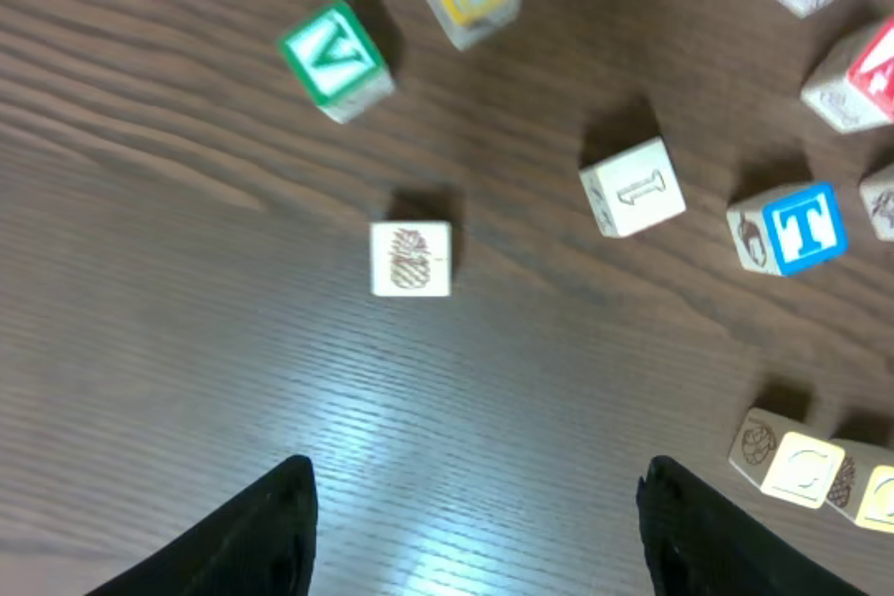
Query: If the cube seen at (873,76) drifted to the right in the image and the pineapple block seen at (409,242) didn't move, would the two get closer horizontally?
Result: No
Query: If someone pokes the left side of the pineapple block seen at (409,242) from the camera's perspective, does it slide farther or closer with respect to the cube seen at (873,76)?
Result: Closer
